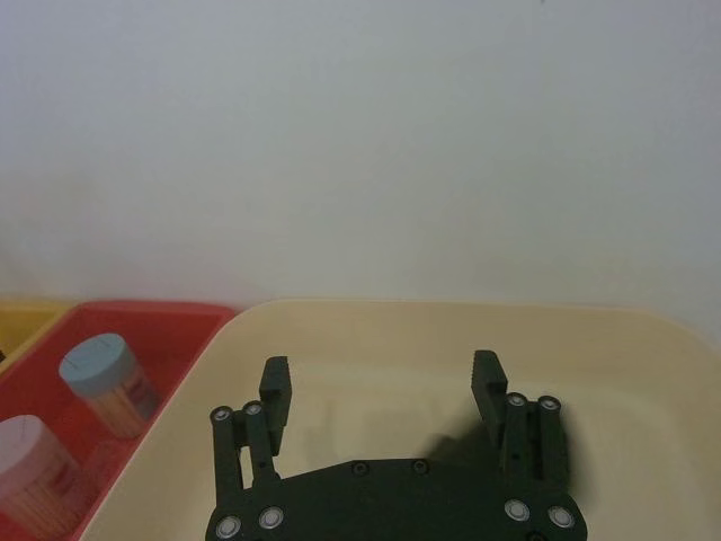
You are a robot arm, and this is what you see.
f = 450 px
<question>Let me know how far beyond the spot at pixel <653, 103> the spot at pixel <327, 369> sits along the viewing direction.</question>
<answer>approximately 156 mm</answer>
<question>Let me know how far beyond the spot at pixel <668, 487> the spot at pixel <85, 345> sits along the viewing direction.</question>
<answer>approximately 72 mm</answer>
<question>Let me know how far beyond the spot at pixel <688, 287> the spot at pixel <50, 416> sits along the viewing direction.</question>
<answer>approximately 87 mm</answer>
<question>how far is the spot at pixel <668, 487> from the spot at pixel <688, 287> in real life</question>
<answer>approximately 138 mm</answer>
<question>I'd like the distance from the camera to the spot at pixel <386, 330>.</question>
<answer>approximately 380 mm</answer>
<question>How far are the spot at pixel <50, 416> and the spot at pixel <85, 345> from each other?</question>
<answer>approximately 101 mm</answer>
